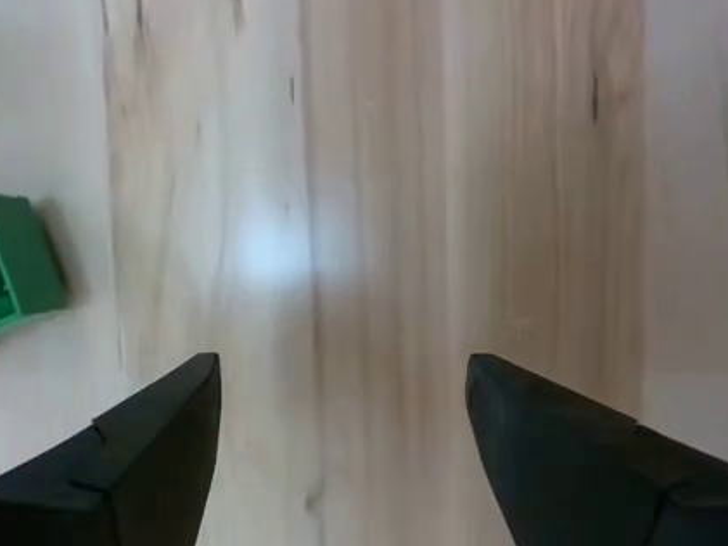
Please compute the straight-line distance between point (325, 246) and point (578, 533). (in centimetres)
I get 8.5 centimetres.

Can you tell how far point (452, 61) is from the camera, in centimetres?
About 13.6 centimetres from the camera.

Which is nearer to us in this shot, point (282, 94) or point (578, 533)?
Point (578, 533).

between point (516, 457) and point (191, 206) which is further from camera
Point (191, 206) is deeper.

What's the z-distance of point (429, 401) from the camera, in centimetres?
It's about 14.0 centimetres away.

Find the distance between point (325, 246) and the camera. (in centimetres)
It's about 14.0 centimetres away.

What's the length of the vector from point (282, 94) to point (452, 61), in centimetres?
The distance is about 4.1 centimetres.

